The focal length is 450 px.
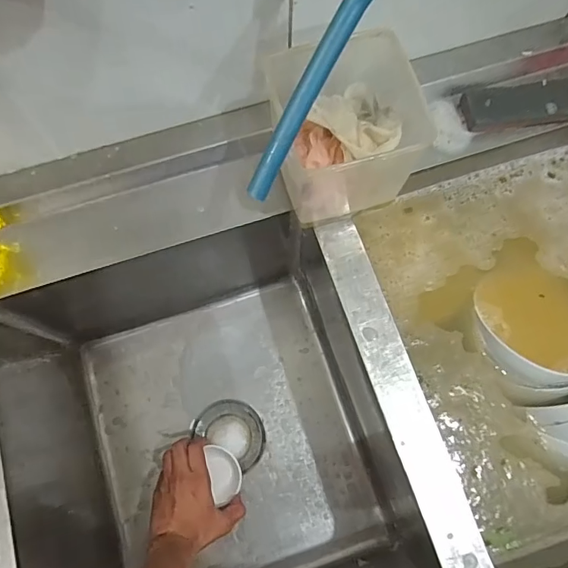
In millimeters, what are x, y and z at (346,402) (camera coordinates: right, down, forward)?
(100, 191, 723)

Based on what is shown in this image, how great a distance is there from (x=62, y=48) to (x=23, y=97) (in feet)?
0.25

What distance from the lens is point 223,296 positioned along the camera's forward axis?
0.79m

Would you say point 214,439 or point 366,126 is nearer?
point 366,126

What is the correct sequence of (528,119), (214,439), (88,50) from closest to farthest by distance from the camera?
(88,50)
(528,119)
(214,439)

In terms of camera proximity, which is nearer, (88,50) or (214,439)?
(88,50)

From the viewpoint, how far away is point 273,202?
55.5 cm

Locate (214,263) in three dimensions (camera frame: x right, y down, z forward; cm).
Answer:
(-12.3, -3.6, 79.3)

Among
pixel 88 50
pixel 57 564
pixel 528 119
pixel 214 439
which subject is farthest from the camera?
pixel 214 439

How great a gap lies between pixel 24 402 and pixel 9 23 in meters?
0.41

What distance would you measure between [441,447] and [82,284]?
23.20 inches

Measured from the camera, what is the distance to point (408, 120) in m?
0.45

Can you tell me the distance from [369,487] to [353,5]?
2.091 feet

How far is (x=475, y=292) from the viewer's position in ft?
1.98

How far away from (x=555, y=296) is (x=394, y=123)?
341 millimetres

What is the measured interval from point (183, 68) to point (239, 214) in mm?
178

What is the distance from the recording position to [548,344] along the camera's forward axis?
1.932 feet

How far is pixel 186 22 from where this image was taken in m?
0.43

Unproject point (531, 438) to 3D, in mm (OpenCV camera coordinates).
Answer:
(302, 189, 548)

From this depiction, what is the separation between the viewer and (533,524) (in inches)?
20.36

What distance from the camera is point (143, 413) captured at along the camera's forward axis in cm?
73.0

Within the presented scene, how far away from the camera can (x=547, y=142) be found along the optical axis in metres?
0.65

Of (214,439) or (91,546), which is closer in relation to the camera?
(91,546)
